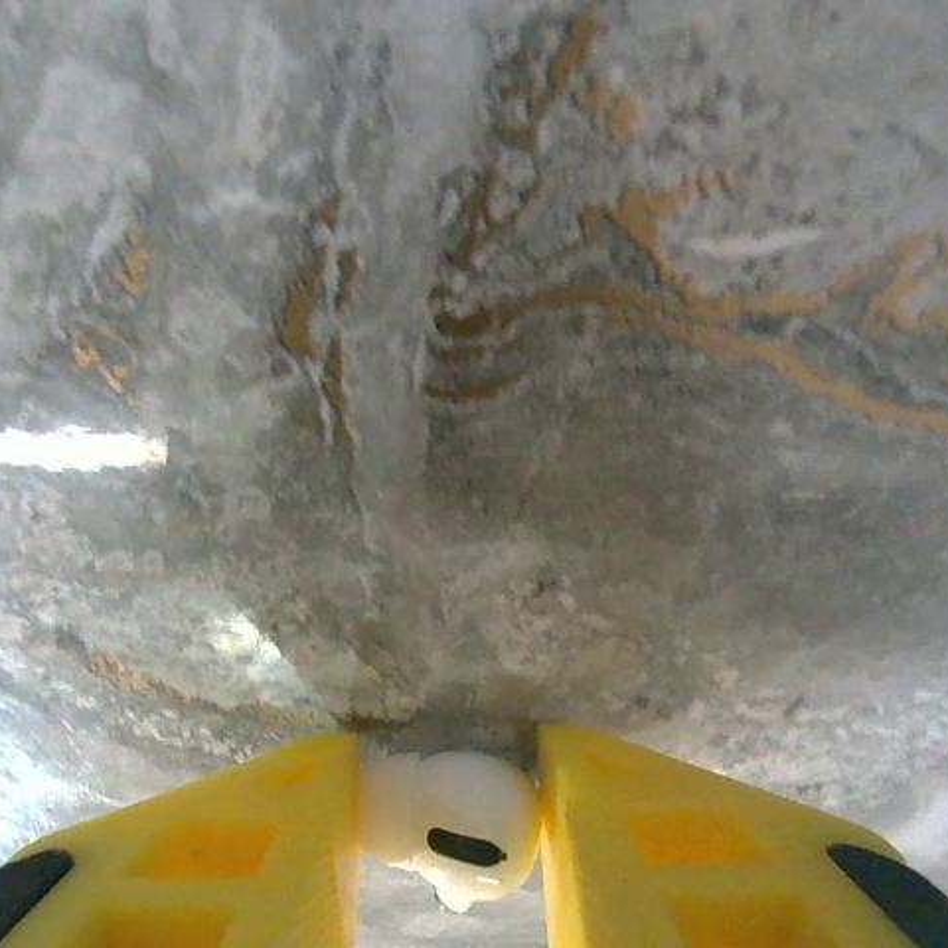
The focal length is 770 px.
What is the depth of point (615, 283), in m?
0.061
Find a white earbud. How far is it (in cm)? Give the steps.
Position in the image: (449, 808)
Edge pixels: (449, 751), (449, 909)
Apparent size = 909 - 751 = 158 px
True size ~ 1.8 cm
Depth = focal length * true size / apparent size = 770 * 1.8 / 158 = 8.8 cm
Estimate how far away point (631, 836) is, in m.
0.067
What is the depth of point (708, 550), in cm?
7.7
